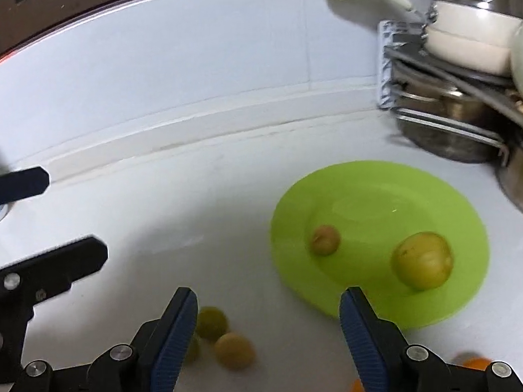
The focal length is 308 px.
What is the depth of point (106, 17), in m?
0.336
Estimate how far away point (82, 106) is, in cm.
40.9
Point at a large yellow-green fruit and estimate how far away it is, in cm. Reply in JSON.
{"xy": [423, 259], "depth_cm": 21.4}
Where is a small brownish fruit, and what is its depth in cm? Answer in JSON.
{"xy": [324, 240], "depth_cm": 26.8}
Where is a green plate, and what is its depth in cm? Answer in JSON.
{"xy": [374, 181], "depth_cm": 34.6}
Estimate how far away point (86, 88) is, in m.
0.393
